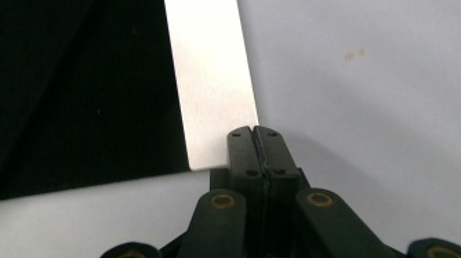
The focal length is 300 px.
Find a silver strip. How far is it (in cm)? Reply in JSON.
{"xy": [210, 68], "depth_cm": 12.3}
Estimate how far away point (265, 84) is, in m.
0.121
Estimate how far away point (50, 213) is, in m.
0.124
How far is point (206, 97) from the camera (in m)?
0.122
